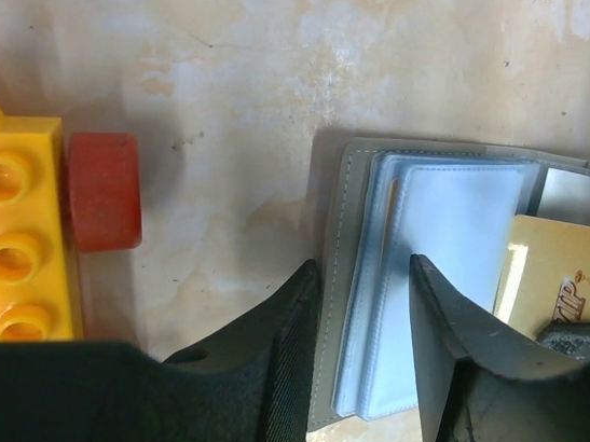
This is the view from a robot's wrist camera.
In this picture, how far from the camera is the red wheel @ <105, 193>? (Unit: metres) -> about 0.102 m
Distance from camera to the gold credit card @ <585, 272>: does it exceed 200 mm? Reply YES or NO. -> NO
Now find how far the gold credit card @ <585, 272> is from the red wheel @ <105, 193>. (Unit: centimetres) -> about 15.0 cm
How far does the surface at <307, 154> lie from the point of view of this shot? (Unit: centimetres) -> about 13.9 cm
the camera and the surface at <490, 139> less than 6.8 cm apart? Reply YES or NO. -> NO
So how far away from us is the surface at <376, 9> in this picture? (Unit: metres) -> about 0.129 m
